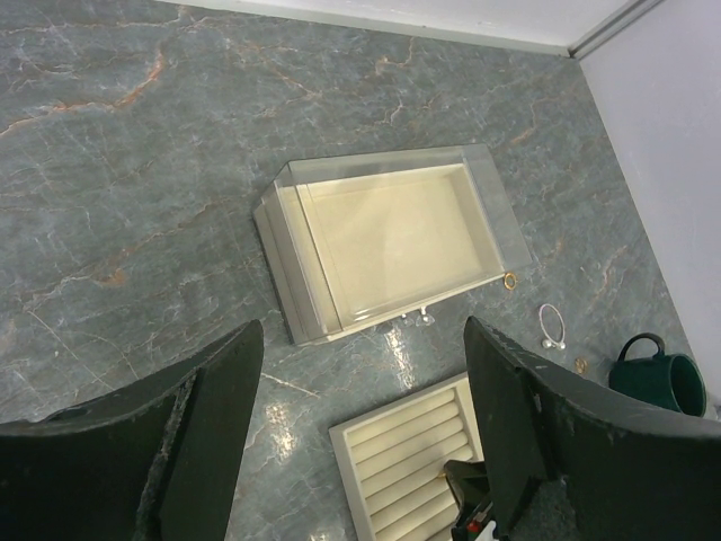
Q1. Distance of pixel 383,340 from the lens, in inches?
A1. 18.1 in

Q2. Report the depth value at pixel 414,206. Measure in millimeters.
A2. 468 mm

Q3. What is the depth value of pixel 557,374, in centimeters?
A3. 9.4 cm

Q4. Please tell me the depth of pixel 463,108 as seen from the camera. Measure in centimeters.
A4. 62.4 cm

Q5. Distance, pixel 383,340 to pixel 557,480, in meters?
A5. 0.383 m

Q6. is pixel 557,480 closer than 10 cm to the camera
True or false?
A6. true

